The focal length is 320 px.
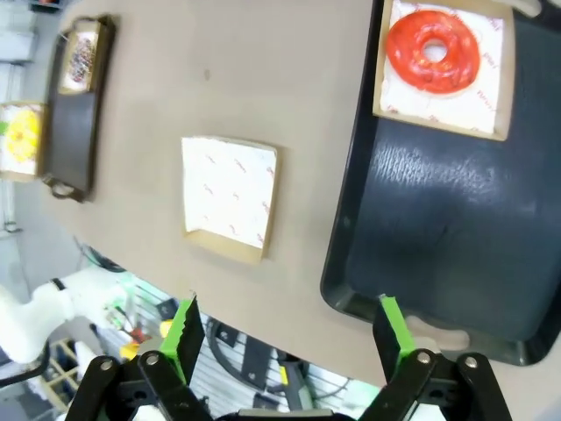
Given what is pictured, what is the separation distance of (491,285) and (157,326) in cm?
73.4

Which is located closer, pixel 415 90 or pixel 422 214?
pixel 415 90

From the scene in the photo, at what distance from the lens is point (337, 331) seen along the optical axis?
38.2 centimetres

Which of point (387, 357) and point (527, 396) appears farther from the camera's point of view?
point (527, 396)

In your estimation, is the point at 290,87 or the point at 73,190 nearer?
the point at 290,87

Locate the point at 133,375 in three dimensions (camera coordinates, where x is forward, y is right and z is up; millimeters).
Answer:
(87, -48, -51)

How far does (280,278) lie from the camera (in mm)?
404

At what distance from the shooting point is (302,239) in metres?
0.380

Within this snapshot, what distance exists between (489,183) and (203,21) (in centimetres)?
42.5

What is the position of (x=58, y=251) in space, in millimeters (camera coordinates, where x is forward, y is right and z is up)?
(2319, -1964, -297)

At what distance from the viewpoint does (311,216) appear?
1.216ft

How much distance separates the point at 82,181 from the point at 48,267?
8.938 ft

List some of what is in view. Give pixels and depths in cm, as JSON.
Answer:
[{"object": "red donut", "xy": [432, 51], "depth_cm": 24.6}]

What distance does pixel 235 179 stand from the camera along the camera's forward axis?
1.331ft

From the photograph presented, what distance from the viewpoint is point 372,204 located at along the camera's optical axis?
0.332 m

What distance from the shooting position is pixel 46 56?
2110 millimetres

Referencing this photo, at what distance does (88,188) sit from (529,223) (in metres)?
0.696

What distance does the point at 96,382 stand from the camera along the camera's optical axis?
0.248 ft
